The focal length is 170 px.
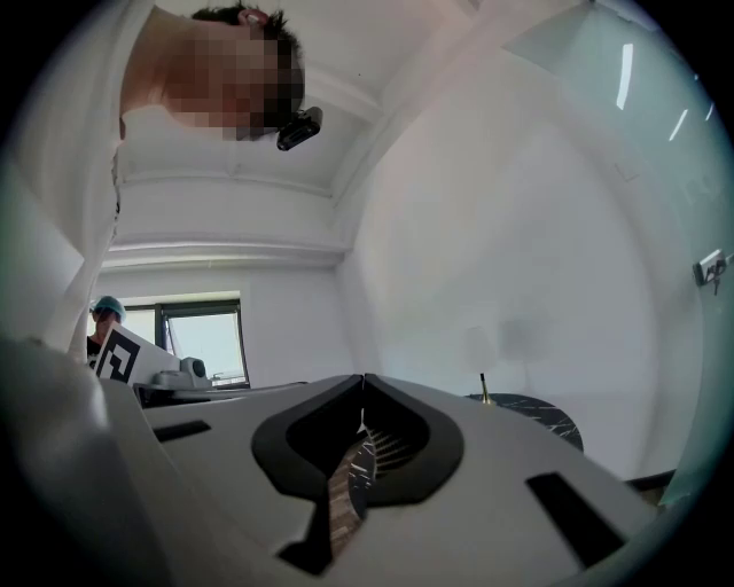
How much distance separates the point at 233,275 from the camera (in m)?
1.404

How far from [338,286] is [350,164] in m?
1.481

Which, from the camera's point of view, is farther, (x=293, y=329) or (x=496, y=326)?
(x=293, y=329)

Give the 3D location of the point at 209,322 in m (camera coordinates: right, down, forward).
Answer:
(-1.613, 0.312, 1.382)

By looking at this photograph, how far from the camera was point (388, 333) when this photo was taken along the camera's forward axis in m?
1.359

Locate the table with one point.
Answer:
[539,413]

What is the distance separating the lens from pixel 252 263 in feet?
4.748

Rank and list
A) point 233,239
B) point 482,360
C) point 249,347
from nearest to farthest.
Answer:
point 482,360, point 233,239, point 249,347

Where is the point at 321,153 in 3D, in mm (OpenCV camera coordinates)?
(-577, -1720, 1769)

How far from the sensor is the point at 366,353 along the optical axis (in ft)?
5.307

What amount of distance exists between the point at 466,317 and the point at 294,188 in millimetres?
2422

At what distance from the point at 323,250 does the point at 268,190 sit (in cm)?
116.7

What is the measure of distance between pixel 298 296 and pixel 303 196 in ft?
4.432

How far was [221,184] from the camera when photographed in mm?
1455

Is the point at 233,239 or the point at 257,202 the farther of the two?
the point at 257,202

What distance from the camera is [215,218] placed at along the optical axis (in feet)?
4.425

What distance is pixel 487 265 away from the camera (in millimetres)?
748

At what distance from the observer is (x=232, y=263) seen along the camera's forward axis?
1333 mm
